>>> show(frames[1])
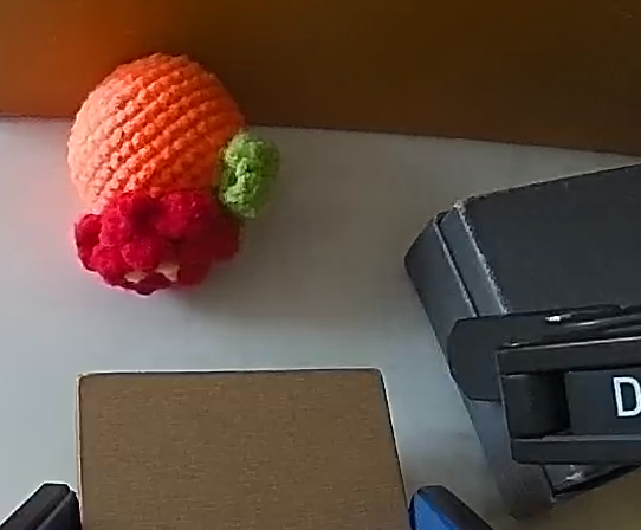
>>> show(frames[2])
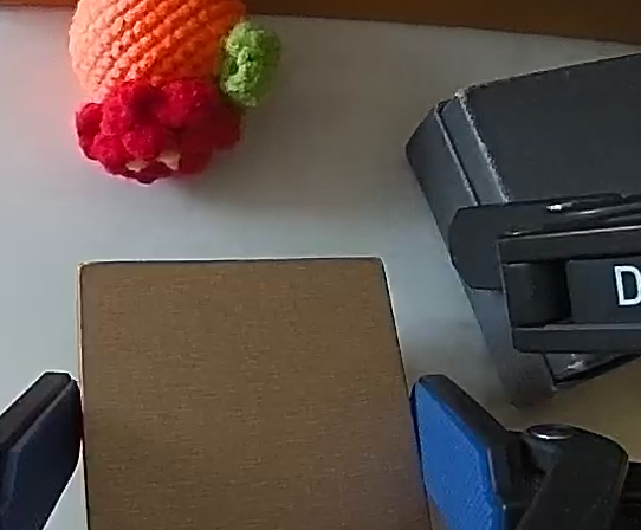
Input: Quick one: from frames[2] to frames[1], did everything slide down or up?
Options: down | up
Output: down
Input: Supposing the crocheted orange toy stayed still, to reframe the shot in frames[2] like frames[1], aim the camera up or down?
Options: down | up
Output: up
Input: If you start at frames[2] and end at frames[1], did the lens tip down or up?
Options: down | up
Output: up
